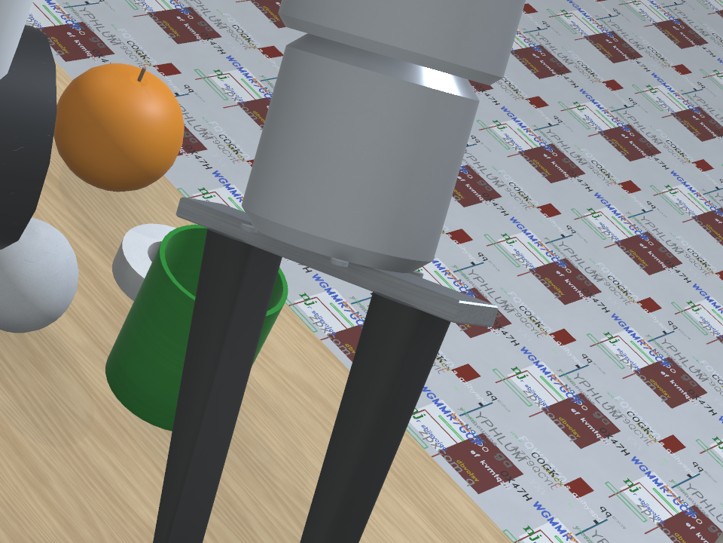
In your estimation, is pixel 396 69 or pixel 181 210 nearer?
pixel 396 69

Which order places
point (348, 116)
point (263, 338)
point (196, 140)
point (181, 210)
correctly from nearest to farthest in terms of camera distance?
1. point (348, 116)
2. point (181, 210)
3. point (263, 338)
4. point (196, 140)

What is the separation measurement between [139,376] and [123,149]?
181 mm

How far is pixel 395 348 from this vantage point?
54.8 centimetres

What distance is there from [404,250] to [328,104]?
4.4 cm

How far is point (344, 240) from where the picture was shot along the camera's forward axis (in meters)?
0.55

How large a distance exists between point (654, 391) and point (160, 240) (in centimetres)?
169.2

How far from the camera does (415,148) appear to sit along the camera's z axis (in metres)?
0.55

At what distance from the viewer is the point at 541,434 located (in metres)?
2.70

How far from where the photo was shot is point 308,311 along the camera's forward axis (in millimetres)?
2693

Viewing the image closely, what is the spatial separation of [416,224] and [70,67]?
239.5 centimetres

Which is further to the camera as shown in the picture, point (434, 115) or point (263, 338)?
point (263, 338)

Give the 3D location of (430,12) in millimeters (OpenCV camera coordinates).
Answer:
(18, -67, 538)

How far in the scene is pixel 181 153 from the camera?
2.85 metres

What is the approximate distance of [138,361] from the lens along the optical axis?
117.2 cm

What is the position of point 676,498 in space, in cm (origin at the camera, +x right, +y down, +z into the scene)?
(41.4, 29.7, 271.5)

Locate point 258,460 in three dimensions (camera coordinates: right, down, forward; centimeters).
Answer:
(-6.0, 10.9, 120.0)

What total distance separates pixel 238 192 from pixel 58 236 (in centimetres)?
166.1

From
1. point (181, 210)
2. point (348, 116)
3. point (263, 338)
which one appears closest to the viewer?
point (348, 116)

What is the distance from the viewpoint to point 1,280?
1152 mm

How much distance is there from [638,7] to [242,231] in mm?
3325

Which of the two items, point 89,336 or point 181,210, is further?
point 89,336

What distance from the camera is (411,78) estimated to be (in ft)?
1.79
